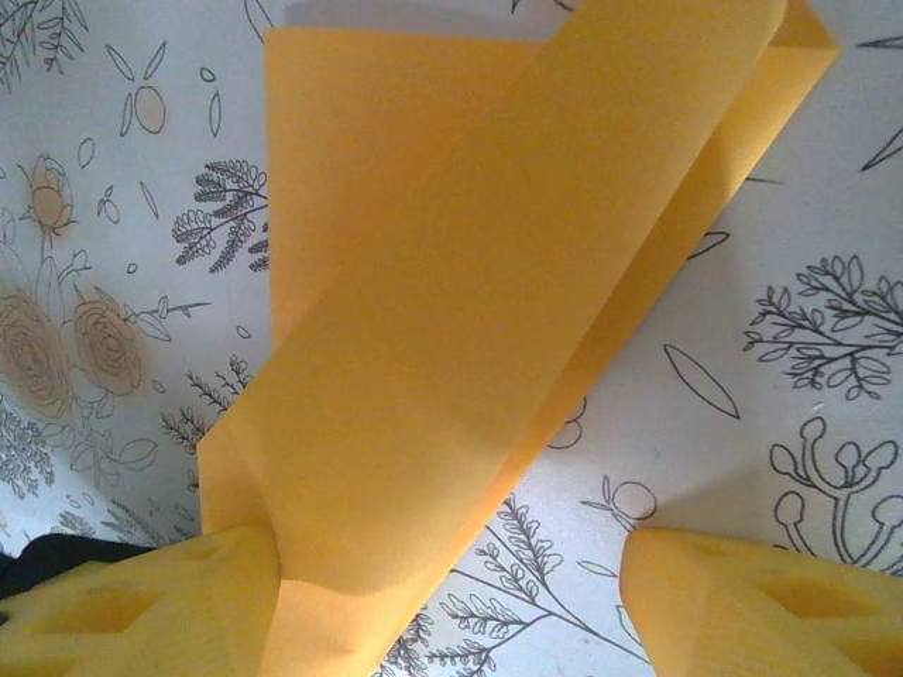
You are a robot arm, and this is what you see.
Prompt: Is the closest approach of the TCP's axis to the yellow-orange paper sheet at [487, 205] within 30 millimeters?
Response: no

